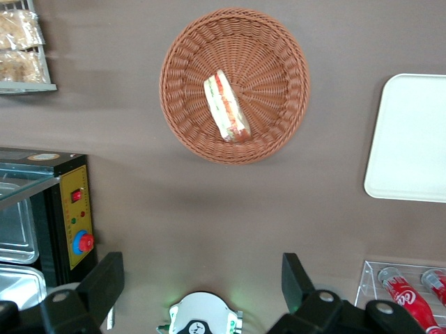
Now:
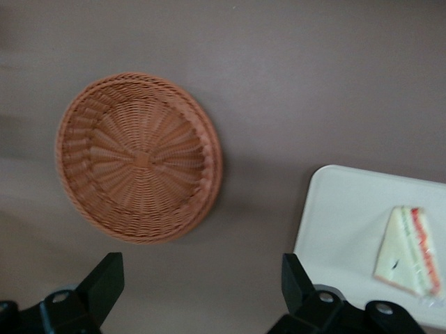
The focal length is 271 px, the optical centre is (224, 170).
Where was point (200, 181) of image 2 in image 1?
[286, 104]
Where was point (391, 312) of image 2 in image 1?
on the gripper
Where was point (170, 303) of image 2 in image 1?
[261, 219]
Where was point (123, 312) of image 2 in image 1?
[220, 233]
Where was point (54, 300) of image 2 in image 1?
on the gripper
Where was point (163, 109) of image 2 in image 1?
[248, 42]
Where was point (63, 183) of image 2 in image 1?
[168, 119]
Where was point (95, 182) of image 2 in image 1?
[190, 118]
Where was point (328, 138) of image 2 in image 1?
[397, 49]
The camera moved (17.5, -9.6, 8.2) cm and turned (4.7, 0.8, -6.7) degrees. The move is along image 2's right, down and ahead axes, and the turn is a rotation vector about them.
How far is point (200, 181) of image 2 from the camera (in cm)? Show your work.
Match in image 1: (286, 104)
Lens distortion: small
Without the rotation = (286, 104) rotated by (-4.7, -0.8, 6.7) degrees = (287, 135)
Disparity in x = 287 - 200 = 87 px
Pixels from centre = 287 - 224 = 63 px
Depth = (focal length × move right - pixels from centre × move ahead) / disparity = (271 × 17.5 - 63 × 8.2) / 87 = (4742.5 - 516.6) / 87 = 4225.9 / 87 = 48.6 cm
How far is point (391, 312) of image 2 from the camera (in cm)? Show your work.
Match in image 1: it moves with the camera, so can't triangulate
Estimated depth ≈ 9.2 cm
